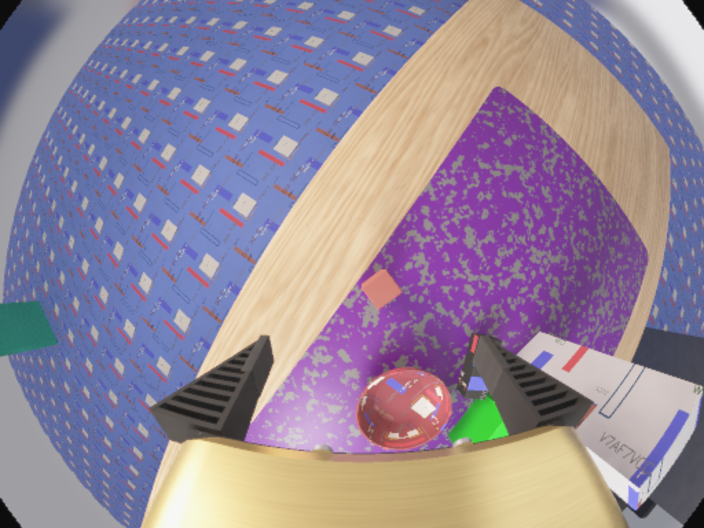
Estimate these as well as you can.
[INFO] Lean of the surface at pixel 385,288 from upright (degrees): 90°
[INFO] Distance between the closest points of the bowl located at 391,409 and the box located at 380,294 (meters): 0.059 m
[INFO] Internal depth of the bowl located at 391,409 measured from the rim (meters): 0.025 m
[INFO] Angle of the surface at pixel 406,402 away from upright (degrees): 90°
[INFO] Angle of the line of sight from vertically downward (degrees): 3°
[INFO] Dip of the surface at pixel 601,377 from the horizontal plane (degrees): 90°
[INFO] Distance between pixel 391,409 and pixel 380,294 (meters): 0.130 m
